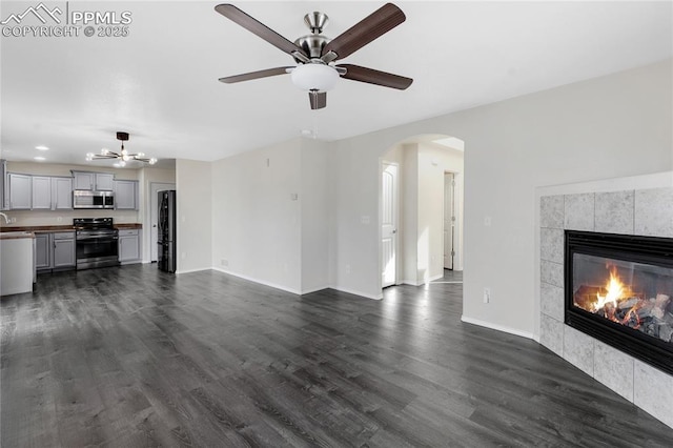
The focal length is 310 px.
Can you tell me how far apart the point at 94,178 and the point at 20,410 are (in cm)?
686

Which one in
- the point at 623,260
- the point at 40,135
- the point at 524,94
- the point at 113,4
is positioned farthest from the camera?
the point at 40,135

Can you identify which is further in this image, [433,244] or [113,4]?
[433,244]

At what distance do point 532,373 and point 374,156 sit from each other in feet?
10.7

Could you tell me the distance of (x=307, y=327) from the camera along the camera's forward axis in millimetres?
3527

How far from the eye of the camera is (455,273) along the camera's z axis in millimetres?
6598

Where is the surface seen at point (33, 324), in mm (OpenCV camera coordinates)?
(-3558, 1178, 3604)

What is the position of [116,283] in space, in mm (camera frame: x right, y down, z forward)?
(-4056, 1094, 5656)

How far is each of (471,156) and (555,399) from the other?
2465mm

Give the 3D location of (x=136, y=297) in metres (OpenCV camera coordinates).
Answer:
(-3.10, 1.13, 4.76)

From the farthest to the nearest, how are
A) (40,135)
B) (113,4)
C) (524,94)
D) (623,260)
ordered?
(40,135), (524,94), (623,260), (113,4)

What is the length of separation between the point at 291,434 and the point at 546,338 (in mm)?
2568

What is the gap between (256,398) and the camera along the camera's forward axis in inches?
87.1

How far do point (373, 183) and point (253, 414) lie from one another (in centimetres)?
343

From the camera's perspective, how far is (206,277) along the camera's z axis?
6207 millimetres

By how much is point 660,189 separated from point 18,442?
4.29 meters

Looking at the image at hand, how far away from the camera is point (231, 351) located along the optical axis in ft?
9.64

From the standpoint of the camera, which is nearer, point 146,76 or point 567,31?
point 567,31

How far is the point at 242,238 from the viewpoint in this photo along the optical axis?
6195 millimetres

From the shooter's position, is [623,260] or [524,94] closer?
[623,260]

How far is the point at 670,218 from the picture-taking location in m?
2.01

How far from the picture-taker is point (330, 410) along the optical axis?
2068 millimetres

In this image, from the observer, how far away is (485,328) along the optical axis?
11.3 feet
